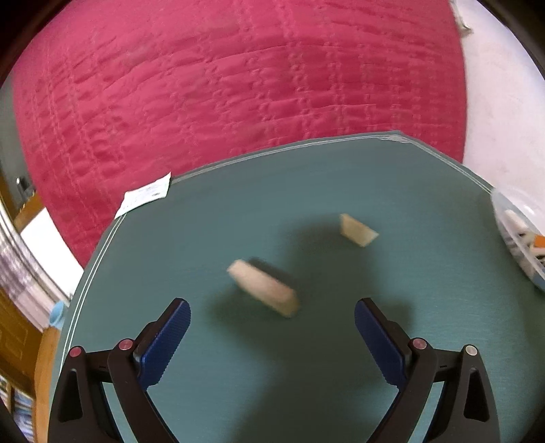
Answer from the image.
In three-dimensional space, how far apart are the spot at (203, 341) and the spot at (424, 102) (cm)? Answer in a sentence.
A straight line from the spot at (203, 341) to the spot at (424, 102) would be 83.6cm long.
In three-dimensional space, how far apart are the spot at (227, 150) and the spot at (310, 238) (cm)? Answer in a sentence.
A straight line from the spot at (227, 150) to the spot at (310, 238) would be 37.1cm long.
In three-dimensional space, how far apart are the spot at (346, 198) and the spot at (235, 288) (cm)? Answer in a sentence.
A straight line from the spot at (346, 198) to the spot at (235, 288) would be 18.4cm long.
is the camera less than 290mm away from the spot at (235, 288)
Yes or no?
Yes.
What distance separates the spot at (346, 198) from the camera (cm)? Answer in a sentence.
The distance between the lens and the spot at (346, 198) is 26.6cm.
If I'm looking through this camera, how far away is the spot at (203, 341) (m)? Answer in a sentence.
The distance between the lens and the spot at (203, 341) is 0.155m.
